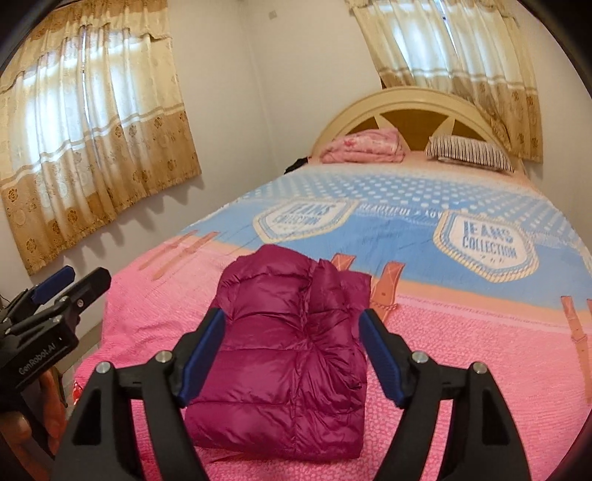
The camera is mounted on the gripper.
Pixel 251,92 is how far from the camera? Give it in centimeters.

190.0 centimeters

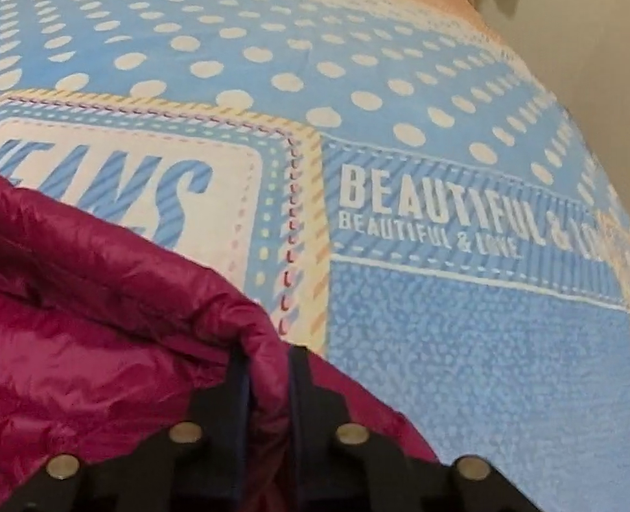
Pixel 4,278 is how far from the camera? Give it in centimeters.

13.0 centimeters

